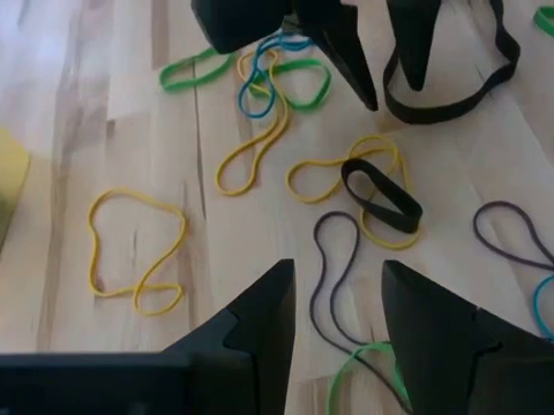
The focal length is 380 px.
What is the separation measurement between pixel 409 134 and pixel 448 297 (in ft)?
0.619

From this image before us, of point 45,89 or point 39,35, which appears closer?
point 45,89

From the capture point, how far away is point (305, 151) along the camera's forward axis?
0.868 feet

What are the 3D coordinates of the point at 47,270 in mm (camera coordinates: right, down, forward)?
(-170, 47, 290)

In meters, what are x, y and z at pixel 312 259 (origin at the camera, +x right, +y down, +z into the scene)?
(0.022, 0.032, 0.230)

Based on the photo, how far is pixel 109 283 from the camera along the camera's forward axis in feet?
0.882

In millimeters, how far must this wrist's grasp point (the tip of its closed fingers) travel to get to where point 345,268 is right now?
116

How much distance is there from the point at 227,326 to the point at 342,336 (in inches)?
6.07

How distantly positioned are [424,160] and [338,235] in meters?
0.074

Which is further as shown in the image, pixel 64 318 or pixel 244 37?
pixel 64 318

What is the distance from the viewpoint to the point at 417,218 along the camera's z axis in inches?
7.99

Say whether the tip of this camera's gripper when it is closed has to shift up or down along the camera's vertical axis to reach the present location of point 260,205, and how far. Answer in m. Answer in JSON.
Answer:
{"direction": "up", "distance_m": 0.021}

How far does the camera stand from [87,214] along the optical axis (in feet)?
0.986

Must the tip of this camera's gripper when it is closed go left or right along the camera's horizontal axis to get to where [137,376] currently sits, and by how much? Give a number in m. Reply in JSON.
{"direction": "left", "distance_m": 0.032}

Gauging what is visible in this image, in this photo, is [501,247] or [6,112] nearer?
[501,247]

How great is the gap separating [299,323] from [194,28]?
29.2 centimetres

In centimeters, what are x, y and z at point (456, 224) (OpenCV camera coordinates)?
(10.5, 1.0, 21.1)

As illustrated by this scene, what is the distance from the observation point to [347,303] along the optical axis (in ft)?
0.695

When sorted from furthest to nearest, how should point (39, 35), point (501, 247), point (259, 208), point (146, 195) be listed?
1. point (39, 35)
2. point (146, 195)
3. point (259, 208)
4. point (501, 247)

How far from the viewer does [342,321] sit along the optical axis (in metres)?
0.209

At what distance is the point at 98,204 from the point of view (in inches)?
11.91

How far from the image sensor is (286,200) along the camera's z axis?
0.253m

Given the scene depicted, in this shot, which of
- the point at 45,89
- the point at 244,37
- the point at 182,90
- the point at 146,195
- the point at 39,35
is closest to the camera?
the point at 244,37

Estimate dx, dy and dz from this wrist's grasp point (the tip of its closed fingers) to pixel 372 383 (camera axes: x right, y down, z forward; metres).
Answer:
(0.032, 0.072, 0.083)

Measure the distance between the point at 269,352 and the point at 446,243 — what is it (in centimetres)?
17.3

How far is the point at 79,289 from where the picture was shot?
0.899 ft

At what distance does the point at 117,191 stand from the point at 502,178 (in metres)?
0.275
